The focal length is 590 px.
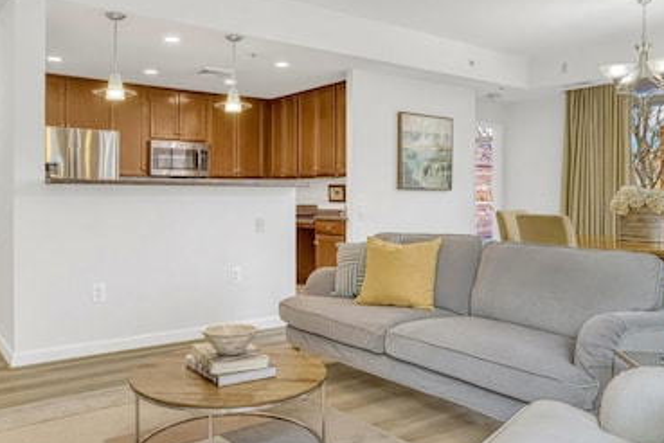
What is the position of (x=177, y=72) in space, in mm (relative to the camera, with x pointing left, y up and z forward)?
(1581, 1512, 5938)

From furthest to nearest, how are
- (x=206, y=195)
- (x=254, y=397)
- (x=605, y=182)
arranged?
(x=605, y=182), (x=206, y=195), (x=254, y=397)

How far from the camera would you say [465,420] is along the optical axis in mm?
2884

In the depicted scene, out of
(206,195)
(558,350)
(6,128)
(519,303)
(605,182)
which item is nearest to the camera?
(558,350)

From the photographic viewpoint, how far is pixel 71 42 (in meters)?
4.75

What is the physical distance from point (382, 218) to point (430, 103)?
1.42 metres

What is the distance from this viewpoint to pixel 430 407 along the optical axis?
3036 mm

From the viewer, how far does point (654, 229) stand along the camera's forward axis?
4.13 meters

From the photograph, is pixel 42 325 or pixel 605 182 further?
pixel 605 182

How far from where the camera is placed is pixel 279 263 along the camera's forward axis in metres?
4.90

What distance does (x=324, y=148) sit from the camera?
6520 mm

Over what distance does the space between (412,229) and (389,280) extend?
9.85 ft

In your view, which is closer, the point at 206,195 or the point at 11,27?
the point at 11,27

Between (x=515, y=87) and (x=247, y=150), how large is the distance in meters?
3.26

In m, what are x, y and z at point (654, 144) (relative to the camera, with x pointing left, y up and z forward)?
(-3.53, 0.84, 6.63)

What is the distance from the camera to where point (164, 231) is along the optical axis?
4.23 meters

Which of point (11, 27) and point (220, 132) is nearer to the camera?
point (11, 27)

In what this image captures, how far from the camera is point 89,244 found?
388 centimetres

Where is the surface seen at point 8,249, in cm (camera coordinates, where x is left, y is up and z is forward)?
(208, -18, 371)

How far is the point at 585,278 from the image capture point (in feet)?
9.34

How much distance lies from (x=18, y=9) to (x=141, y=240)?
164 cm

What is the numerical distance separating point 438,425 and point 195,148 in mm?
4963

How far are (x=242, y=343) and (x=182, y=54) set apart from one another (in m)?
3.66
